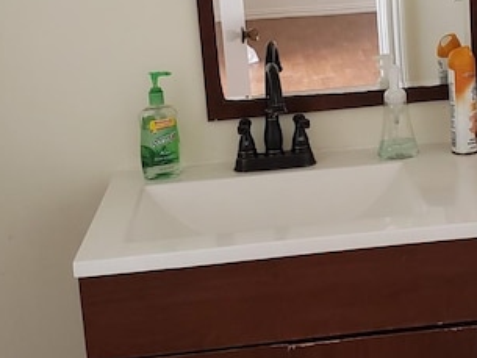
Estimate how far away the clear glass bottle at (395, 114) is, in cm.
221.5
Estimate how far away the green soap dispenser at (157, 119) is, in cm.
215.6
